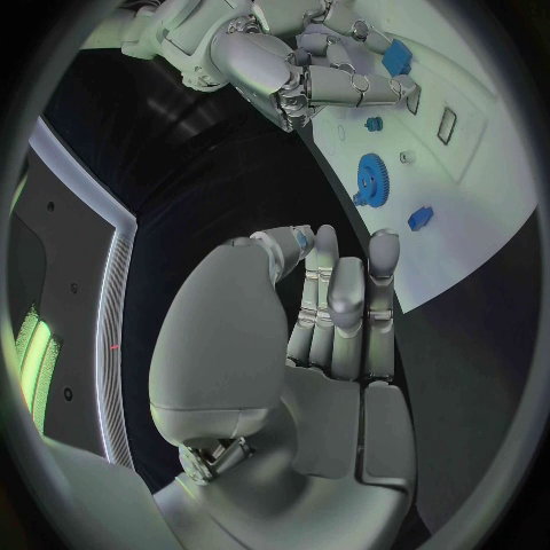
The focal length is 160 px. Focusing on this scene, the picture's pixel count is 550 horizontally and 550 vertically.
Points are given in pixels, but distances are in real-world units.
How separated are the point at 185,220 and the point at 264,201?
676mm

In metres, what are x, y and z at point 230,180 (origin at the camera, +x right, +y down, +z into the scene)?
(-0.340, -0.563, 1.043)

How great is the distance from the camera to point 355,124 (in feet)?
0.548

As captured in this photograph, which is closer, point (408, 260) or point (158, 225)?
point (408, 260)

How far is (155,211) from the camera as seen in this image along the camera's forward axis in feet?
4.397

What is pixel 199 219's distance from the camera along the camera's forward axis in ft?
3.343

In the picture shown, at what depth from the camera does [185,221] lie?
1077 mm

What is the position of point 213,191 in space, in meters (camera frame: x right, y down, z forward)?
(-0.481, -0.510, 1.067)

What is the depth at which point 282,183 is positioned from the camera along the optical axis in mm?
884

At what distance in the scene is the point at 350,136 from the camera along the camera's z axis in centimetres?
19.3

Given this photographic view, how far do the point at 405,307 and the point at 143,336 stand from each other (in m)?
1.375

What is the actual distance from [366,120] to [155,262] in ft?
4.731

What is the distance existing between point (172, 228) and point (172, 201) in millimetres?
333

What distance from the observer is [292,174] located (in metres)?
0.858

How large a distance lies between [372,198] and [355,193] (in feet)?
0.220

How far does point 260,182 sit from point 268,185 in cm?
6.7

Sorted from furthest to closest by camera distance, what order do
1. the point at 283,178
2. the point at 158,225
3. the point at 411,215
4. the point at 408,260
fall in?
the point at 158,225, the point at 283,178, the point at 408,260, the point at 411,215

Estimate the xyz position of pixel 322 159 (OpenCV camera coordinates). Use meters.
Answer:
(0.113, -0.232, 0.340)

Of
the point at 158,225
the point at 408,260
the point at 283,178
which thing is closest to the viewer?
the point at 408,260

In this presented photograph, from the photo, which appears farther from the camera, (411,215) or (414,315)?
(414,315)

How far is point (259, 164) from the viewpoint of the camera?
3.299 feet

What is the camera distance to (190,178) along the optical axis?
126.6 cm

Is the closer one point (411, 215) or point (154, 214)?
point (411, 215)
